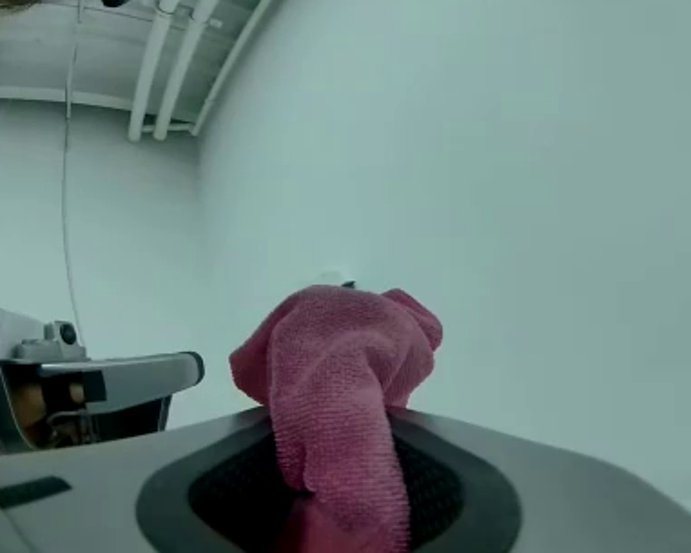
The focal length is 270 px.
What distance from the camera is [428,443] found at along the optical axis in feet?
0.227

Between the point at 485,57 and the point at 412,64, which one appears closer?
the point at 485,57

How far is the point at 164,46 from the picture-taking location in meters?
1.105

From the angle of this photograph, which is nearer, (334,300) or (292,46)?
(334,300)

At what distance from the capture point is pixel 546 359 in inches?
15.85

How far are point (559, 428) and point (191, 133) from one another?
2.316 m

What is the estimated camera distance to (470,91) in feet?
1.537

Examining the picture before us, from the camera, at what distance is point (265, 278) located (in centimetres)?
103.6

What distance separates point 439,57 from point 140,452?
2.478ft

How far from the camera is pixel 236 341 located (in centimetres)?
127.0

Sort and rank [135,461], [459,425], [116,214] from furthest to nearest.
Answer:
[116,214] → [459,425] → [135,461]

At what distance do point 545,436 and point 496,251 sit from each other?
349mm

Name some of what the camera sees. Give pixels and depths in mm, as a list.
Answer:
- cloth (340, 392): 78 mm

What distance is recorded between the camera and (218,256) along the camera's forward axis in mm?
1399

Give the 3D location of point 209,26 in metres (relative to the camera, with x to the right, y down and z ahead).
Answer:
(-0.790, -1.494, 1.164)

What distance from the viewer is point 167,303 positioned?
135.3 cm

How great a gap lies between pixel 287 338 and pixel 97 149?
2.131 m

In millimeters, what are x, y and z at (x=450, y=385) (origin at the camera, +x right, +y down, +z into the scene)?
(218, 224, 529)
